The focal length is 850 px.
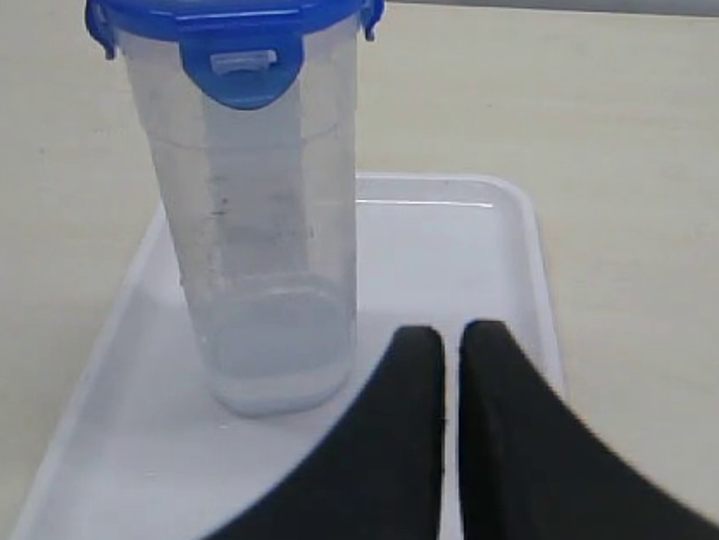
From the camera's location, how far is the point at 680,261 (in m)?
0.427

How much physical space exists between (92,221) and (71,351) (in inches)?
3.78

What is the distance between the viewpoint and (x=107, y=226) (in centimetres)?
46.1

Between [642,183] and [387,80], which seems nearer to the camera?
[642,183]

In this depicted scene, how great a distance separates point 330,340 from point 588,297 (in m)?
0.136

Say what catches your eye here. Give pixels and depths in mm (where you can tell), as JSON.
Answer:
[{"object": "clear container", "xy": [264, 237]}, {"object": "tray", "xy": [457, 230], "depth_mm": 453}]

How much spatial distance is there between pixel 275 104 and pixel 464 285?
7.36 inches

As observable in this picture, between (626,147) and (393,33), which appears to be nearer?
(626,147)

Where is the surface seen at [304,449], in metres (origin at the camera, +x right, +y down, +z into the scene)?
(-0.022, 0.071, 0.352)

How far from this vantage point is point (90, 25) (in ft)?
0.855

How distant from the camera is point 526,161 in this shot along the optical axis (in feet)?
1.642

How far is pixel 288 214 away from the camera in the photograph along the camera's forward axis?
295 millimetres

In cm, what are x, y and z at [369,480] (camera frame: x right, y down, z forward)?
(0.1, 1.8, 7.7)

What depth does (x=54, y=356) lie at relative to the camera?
39.1 cm

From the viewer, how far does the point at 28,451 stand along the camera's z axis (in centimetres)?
35.3

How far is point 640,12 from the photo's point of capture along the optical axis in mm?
681

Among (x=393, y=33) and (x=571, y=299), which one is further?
(x=393, y=33)

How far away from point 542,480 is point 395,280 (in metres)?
0.348
